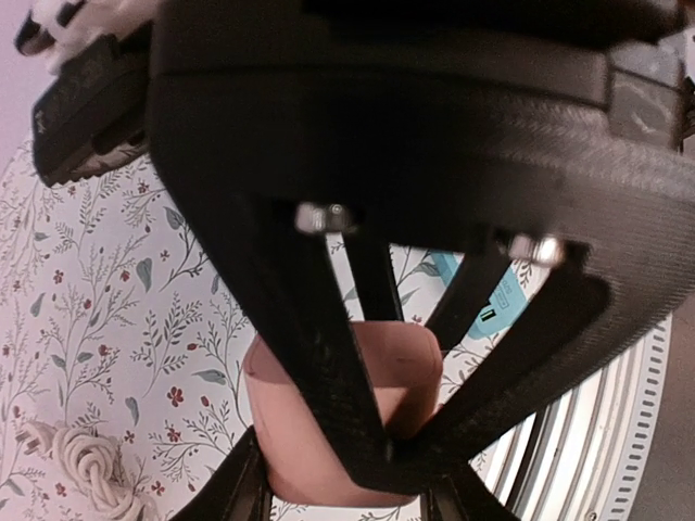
**Tell me the distance from the camera to point column 251, row 381. Answer in m. Return JSON.**
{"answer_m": 0.068}

**Depth estimate for point column 241, row 396, please. Answer in m. Return JSON.**
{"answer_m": 0.286}

**So how far away from us is point column 68, row 93 in this picture? Answer in m. Return JSON.**
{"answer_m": 0.060}

**Tell me how far into the scene point column 65, row 246 sits, measured from the camera. Answer in m. Return JSON.**
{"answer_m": 0.338}

**Between point column 68, row 93 and point column 241, row 396, what's the distance? Answer in m. Return JSON.**
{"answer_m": 0.275}

**Between point column 399, row 202 and point column 421, row 308, which is further from where the shot was taken? Return JSON.**
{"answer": "point column 421, row 308"}

